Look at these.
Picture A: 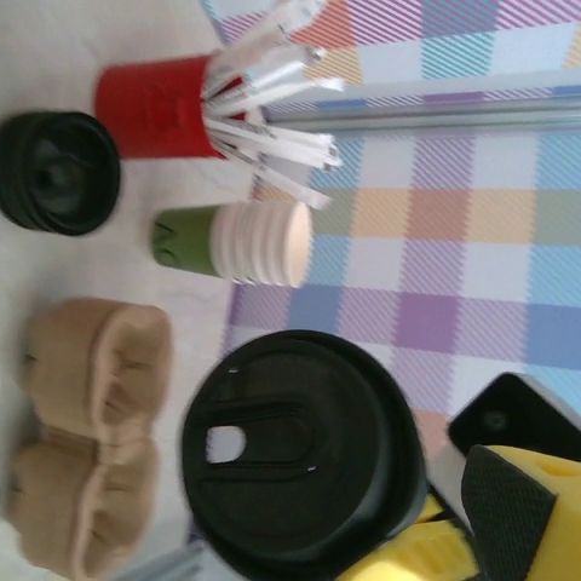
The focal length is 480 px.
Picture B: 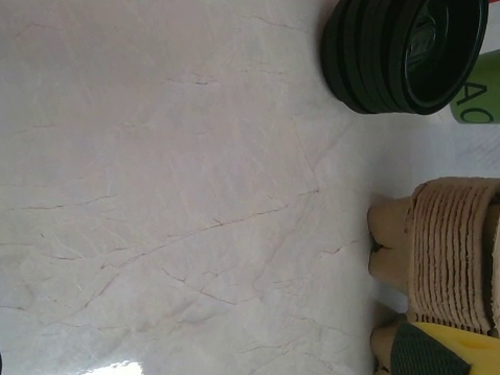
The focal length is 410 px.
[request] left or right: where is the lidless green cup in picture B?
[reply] right
